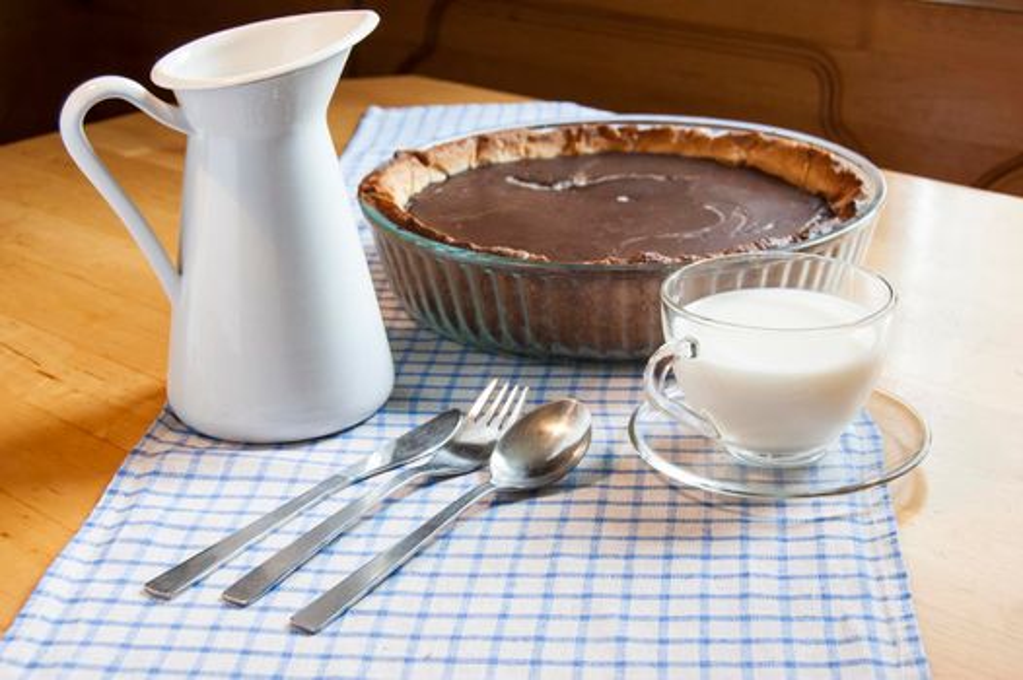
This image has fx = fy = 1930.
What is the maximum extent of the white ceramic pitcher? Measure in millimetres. about 189 millimeters
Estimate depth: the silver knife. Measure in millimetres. about 848 millimeters
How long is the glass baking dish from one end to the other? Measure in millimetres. about 243 millimeters
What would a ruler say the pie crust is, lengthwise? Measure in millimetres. about 289 millimeters
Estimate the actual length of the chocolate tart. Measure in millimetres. about 271 millimeters
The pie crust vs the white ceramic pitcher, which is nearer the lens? the white ceramic pitcher
